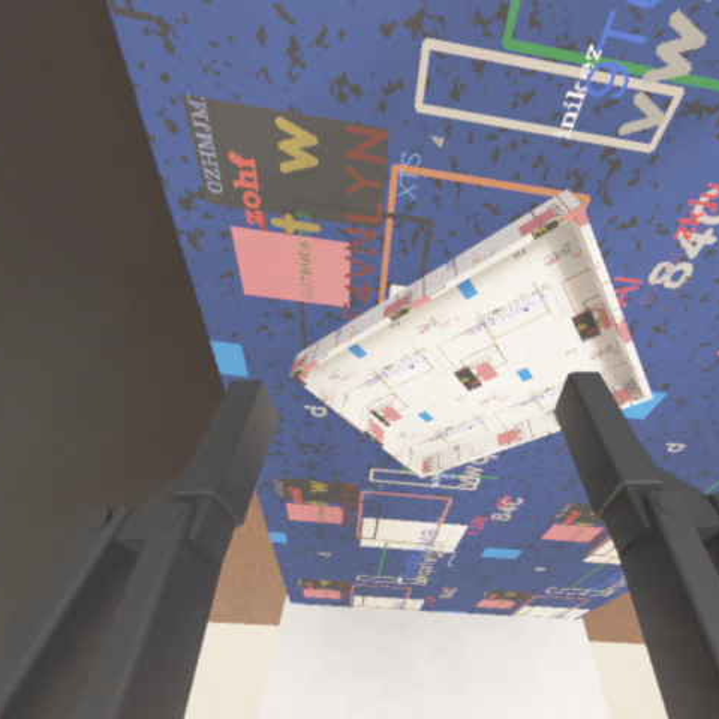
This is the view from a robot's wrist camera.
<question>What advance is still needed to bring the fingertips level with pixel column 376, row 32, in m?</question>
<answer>0.129 metres</answer>
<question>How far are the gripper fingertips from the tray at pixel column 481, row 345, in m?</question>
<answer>0.156 metres</answer>
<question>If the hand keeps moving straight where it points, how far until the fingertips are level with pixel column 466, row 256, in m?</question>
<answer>0.120 metres</answer>
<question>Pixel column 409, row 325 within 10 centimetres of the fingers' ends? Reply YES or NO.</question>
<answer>NO</answer>
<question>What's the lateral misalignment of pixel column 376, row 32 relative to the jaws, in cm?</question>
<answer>1.4 centimetres to the left</answer>
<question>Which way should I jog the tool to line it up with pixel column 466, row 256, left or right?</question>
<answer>right</answer>
